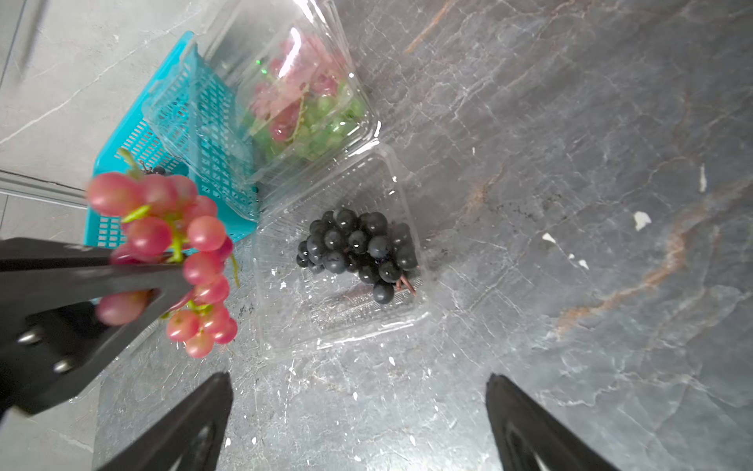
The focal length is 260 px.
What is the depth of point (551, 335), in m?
0.178
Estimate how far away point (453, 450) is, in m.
0.198
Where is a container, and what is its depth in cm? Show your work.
Pixel: (315, 311)
Edges: (310, 187), (351, 340)
Size in pixels = √((351 - 310)² + (340 - 187)²) = 158 px
True size ≈ 17.0 cm
Depth = focal length × true size / size in pixels = 260 × 17.0 / 158 = 28.0 cm
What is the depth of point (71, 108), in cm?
47.4
